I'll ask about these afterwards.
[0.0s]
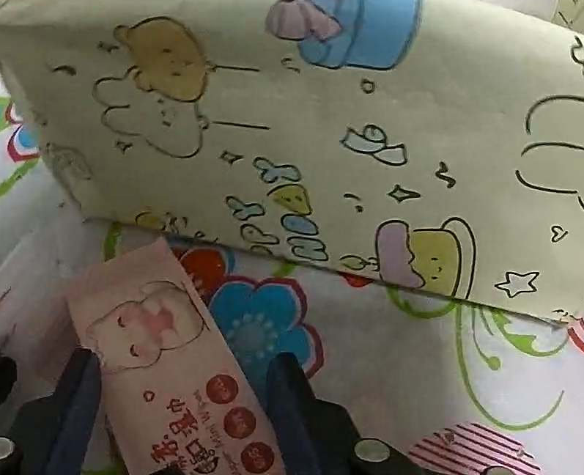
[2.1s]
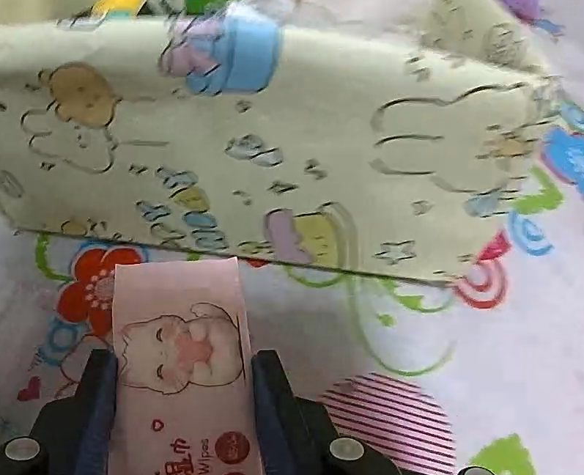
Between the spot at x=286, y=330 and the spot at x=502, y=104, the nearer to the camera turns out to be the spot at x=502, y=104.
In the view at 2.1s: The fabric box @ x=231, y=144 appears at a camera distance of 12 centimetres.
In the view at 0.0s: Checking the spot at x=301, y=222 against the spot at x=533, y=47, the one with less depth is the spot at x=533, y=47.
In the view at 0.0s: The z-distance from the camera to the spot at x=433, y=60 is 8 centimetres.
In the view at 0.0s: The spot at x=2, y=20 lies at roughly 8 centimetres from the camera.
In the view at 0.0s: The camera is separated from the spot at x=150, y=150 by 12 centimetres.
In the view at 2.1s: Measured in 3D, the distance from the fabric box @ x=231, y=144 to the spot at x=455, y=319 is 11 centimetres.
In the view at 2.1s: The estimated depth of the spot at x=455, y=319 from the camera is 17 centimetres.
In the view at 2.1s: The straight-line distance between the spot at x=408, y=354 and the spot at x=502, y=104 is 9 centimetres.
